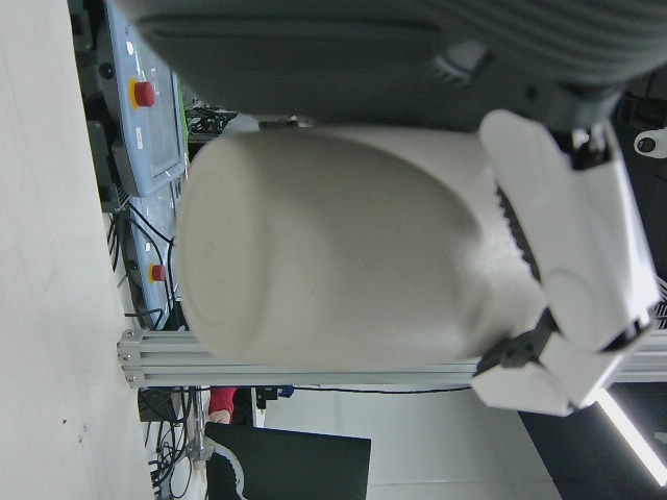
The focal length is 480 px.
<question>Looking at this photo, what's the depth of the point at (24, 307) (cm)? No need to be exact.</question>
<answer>38 centimetres</answer>
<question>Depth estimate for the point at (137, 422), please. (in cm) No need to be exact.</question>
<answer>62 centimetres</answer>
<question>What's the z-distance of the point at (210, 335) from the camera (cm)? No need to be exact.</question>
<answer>11 centimetres</answer>
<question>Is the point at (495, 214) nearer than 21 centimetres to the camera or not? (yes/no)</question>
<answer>yes</answer>
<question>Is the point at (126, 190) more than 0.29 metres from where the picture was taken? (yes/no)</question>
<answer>yes</answer>
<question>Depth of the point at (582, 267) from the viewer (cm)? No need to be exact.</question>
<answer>9 centimetres</answer>
